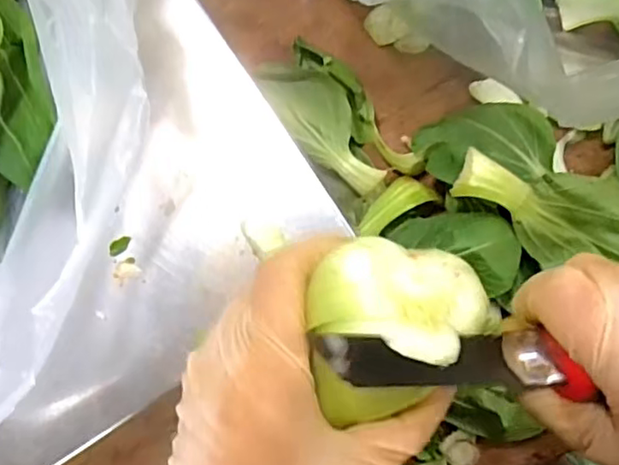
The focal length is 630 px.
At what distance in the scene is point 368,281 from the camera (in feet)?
0.666

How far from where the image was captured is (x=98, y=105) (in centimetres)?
31.2

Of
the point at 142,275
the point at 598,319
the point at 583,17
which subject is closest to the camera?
the point at 598,319

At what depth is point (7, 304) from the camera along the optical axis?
33.4 centimetres

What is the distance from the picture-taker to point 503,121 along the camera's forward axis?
1.438 ft

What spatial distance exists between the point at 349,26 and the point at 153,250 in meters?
0.249

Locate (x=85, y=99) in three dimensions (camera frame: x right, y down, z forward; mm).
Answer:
(-109, -65, 309)

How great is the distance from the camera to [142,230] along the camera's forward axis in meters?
0.381

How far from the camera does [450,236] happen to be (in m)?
0.420

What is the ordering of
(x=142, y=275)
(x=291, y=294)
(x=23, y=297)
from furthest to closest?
(x=142, y=275)
(x=23, y=297)
(x=291, y=294)

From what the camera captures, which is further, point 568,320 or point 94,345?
point 94,345

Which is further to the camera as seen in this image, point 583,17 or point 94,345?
point 583,17

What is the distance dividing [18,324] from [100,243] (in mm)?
66

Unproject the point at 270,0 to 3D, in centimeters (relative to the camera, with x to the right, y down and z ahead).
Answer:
(-3.2, -18.9, 51.5)

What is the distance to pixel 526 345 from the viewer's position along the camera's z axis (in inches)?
8.23

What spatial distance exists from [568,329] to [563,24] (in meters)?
0.323

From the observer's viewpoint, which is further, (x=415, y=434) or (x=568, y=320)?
(x=415, y=434)

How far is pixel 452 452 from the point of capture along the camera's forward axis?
0.469m

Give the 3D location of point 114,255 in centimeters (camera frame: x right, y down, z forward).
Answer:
(-11.7, 1.4, 37.9)

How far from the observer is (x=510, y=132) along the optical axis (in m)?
0.433

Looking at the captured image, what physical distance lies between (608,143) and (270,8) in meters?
0.280

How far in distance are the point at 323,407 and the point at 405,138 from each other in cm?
30.2

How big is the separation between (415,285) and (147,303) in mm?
220
